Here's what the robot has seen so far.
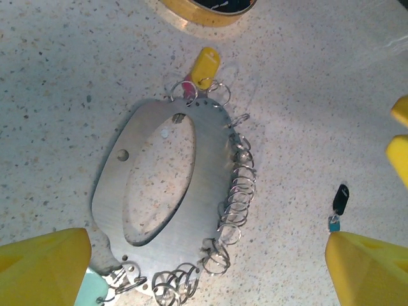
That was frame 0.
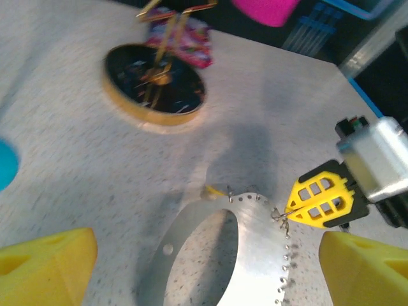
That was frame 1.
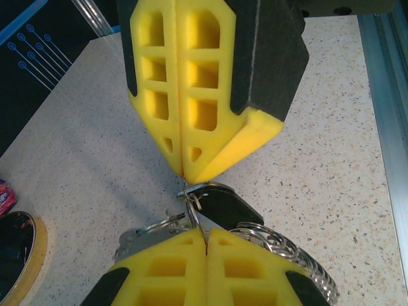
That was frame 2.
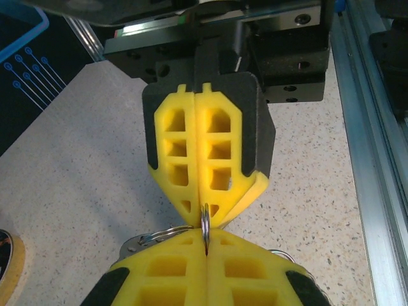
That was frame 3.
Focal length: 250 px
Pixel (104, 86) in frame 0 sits nineteen centimetres from the camera.
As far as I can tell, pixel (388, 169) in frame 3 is twenty-seven centimetres from the camera.
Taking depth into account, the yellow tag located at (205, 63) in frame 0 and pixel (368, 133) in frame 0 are thirty-three centimetres apart.
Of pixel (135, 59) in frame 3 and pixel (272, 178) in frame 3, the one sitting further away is pixel (272, 178) in frame 3.
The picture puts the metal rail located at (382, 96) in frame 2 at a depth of twenty-nine centimetres.
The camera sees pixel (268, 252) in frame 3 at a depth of seven centimetres.
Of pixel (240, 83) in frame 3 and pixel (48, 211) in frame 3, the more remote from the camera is pixel (48, 211) in frame 3.
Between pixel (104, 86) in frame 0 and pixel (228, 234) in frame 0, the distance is seventeen centimetres.
